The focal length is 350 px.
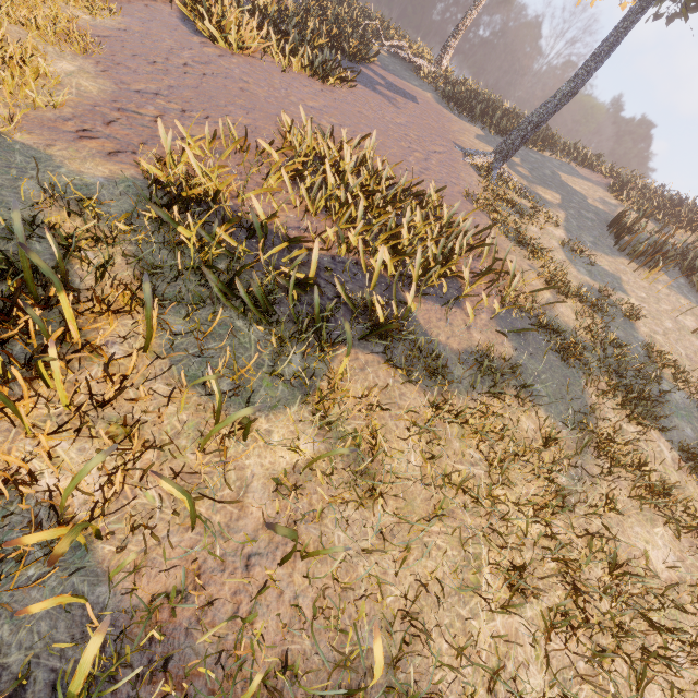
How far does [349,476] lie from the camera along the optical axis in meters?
3.80

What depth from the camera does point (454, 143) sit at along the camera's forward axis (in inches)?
624

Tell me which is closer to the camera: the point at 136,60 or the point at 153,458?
the point at 153,458

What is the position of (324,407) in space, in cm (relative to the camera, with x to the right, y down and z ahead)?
(-29, 69, 411)

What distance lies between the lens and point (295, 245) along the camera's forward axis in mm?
6039

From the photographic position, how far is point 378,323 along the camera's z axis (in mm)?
5180

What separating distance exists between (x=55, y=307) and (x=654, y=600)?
731 centimetres

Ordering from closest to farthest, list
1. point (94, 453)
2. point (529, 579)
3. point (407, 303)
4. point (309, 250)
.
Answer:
point (94, 453) → point (529, 579) → point (309, 250) → point (407, 303)

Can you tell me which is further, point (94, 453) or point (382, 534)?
point (382, 534)

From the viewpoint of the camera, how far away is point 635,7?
11.7 m

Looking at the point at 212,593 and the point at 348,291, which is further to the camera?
the point at 348,291

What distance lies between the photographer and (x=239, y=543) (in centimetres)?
287

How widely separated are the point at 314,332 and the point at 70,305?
2.64 m

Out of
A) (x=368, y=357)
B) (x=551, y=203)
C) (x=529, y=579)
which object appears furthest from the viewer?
(x=551, y=203)

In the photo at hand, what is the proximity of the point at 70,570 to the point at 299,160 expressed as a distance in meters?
7.64

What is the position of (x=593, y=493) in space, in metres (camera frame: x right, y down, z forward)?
(3.63, 2.14, 5.17)

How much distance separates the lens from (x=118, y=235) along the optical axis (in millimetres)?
4578

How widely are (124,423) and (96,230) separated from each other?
2.88 metres

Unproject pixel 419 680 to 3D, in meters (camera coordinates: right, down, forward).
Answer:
(0.59, 2.75, 2.90)

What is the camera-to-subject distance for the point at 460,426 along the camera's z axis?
195 inches

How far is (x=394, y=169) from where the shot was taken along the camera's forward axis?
34.3 ft

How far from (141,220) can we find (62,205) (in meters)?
0.89

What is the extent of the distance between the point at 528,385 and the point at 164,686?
19.5ft
